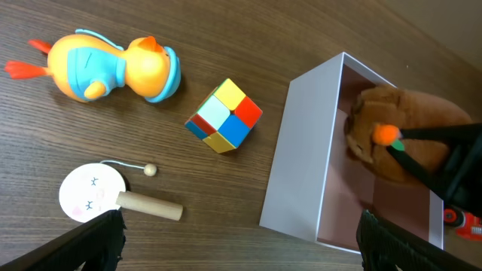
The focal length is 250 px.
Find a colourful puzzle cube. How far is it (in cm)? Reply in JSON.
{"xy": [224, 119], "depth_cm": 22.9}
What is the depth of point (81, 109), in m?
0.22
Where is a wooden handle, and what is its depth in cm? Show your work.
Position in the image: (138, 202)
Edge pixels: (117, 197), (182, 213)
Size in pixels = √((182 - 117)² + (213 - 197)²) = 67 px
Actual size ≈ 5.8 cm
Depth = focal length · actual size / size in pixels = 250 · 5.8 / 67 = 21.6 cm
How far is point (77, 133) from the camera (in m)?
0.22
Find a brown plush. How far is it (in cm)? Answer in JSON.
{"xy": [387, 105], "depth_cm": 24.3}
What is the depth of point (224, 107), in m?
0.23
